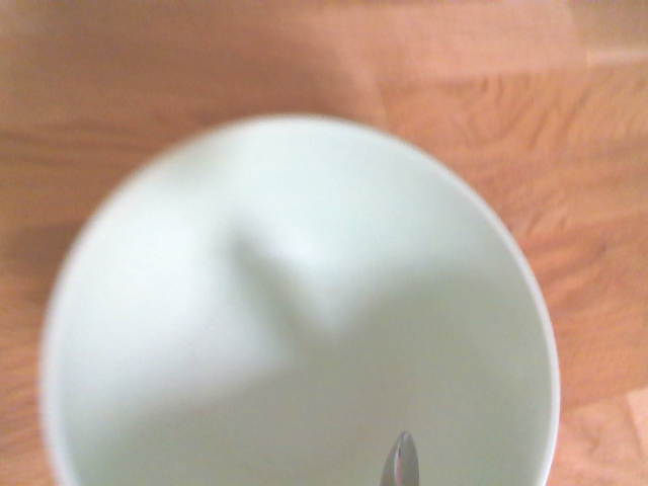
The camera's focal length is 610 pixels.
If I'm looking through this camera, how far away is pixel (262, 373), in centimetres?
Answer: Around 31.8 centimetres
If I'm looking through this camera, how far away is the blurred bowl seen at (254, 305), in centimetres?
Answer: Around 32.3 centimetres
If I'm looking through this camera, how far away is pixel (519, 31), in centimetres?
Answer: Around 42.4 centimetres
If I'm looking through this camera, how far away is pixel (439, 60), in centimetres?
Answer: Around 39.9 centimetres
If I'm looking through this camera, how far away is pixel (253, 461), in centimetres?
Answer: Around 29.9 centimetres
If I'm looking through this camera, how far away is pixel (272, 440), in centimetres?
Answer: Around 30.8 centimetres
